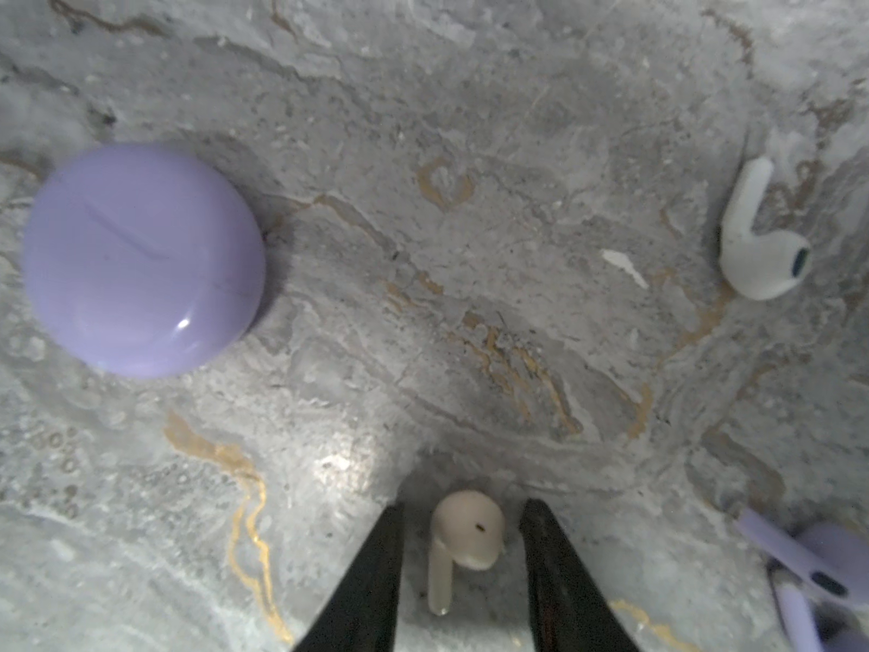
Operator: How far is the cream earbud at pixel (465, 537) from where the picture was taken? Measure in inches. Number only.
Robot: 3.5
